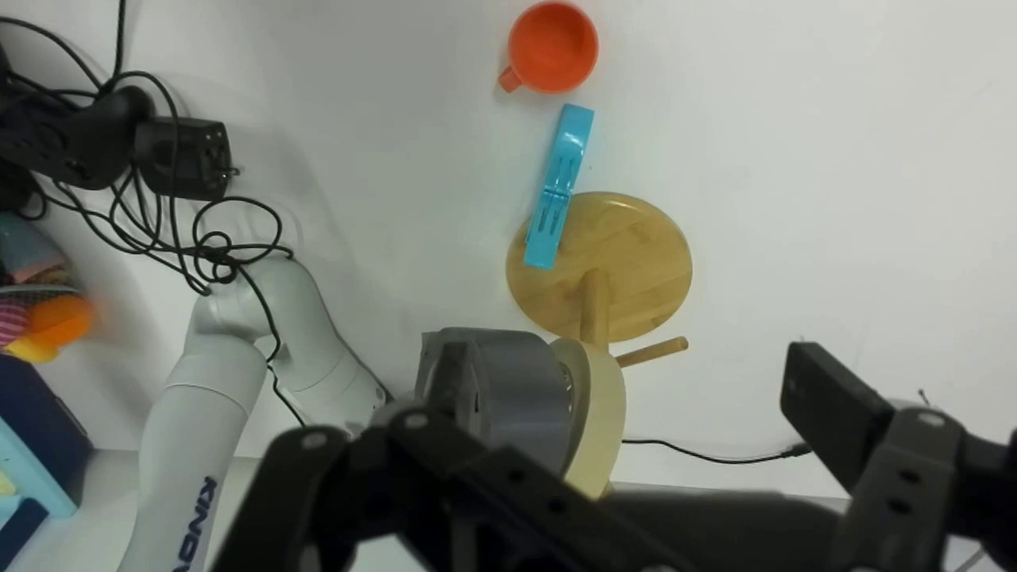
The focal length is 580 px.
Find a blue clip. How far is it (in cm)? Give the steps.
Position in the image: (577, 116)
Endpoints: (535, 266), (580, 107)
Size in the image = √((580 - 535)² + (266 - 107)²) = 165 px
Real size ≈ 12.3 cm
Distance = focal length · real size / size in the image = 580 · 12.3 / 165 = 43.2 cm
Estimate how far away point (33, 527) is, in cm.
75.6
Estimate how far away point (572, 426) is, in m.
0.318
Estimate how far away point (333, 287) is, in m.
0.591
